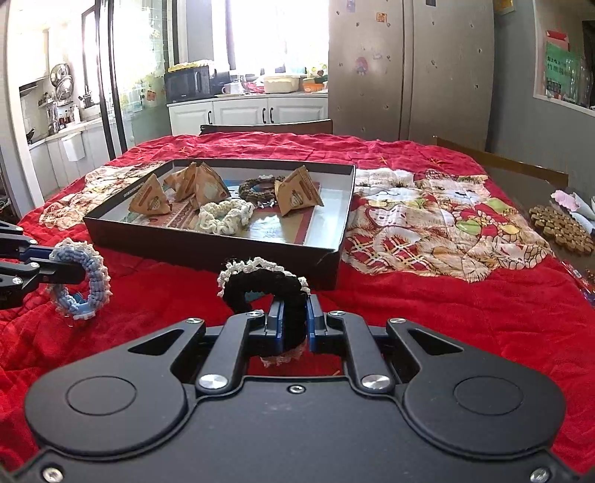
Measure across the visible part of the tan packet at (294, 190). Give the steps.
Real span ≈ 4.6 cm
Edges: (276, 197), (313, 185)
Apparent span = √((313 − 276)² + (197 − 185)²) = 39 px
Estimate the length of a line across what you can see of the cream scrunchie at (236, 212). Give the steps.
Real span ≈ 6.0 cm
Edges: (198, 216), (250, 216)
Apparent span = 250 − 198 = 52 px
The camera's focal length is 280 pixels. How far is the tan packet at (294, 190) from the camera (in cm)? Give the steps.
Distance = focal length × real span / apparent span = 280 × 4.6 / 39 = 33.0 cm
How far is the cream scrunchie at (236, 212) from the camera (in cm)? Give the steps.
Distance = focal length × real span / apparent span = 280 × 6.0 / 52 = 32.3 cm
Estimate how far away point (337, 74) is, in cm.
126.4
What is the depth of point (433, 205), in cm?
36.1
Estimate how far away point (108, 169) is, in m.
0.567
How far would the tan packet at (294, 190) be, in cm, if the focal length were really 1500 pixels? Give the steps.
Distance = focal length × real span / apparent span = 1500 × 4.6 / 39 = 176.9 cm
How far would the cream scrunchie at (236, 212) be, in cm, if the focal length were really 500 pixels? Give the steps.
Distance = focal length × real span / apparent span = 500 × 6.0 / 52 = 57.7 cm
